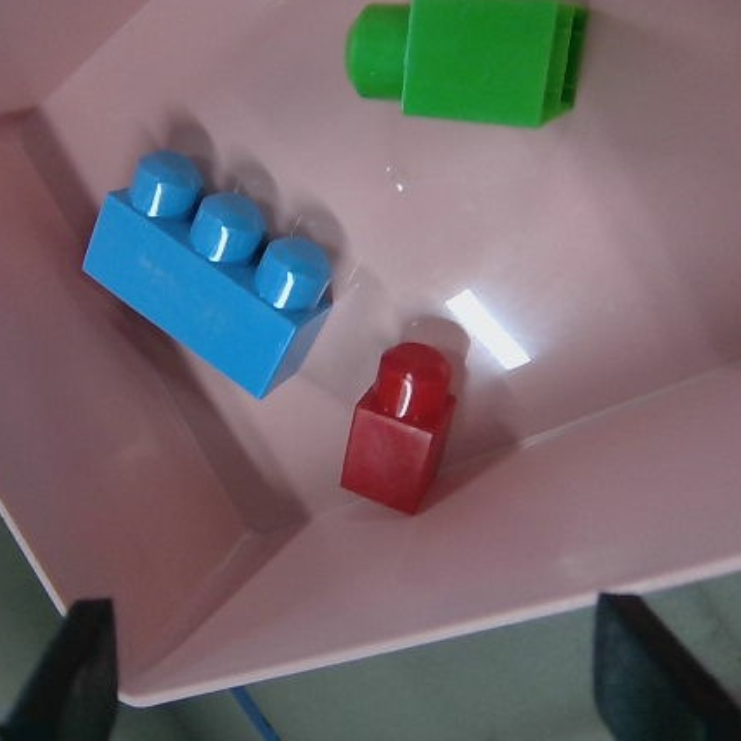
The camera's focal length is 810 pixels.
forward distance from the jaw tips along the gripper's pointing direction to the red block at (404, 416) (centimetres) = 13.5
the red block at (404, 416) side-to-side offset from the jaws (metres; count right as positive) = 0.029
